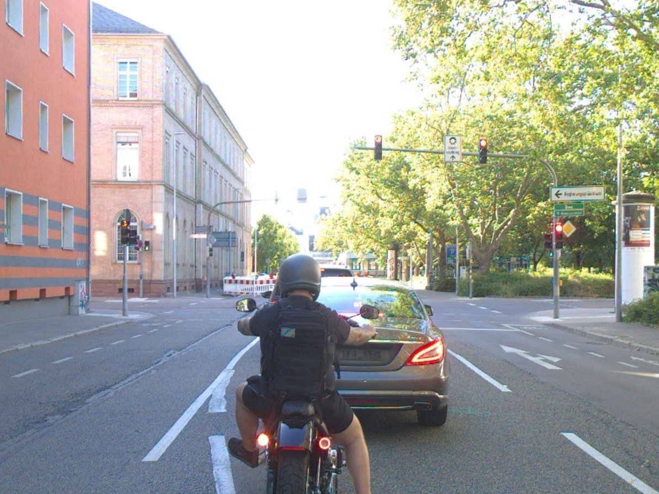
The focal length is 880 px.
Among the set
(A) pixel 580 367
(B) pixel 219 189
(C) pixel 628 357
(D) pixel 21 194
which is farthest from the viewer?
(B) pixel 219 189

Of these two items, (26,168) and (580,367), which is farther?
(26,168)

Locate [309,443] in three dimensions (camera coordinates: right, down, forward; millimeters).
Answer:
(-104, 957, 4488)

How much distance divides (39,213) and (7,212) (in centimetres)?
152

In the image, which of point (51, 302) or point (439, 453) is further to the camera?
point (51, 302)

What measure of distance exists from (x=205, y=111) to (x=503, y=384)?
177 feet

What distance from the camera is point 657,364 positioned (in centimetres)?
1548

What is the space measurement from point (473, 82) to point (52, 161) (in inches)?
511

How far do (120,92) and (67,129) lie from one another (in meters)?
19.8

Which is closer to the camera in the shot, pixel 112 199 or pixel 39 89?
pixel 39 89

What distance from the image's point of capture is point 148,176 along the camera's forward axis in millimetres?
48389

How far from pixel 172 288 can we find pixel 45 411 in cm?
4133

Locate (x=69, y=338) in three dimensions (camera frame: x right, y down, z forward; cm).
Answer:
(-617, 207, 2107)

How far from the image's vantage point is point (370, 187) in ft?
262

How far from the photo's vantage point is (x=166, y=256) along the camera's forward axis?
5067cm

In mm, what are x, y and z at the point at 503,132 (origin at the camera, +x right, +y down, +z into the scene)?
(9756, -6160, 49746)

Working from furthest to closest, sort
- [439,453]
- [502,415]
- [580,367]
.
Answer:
[580,367]
[502,415]
[439,453]

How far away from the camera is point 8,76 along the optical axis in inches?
927

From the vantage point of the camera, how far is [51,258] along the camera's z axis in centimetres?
2715

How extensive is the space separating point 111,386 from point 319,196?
132 feet

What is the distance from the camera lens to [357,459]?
5.32 m

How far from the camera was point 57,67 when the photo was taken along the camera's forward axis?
27.8m

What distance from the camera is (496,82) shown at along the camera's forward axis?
947 inches
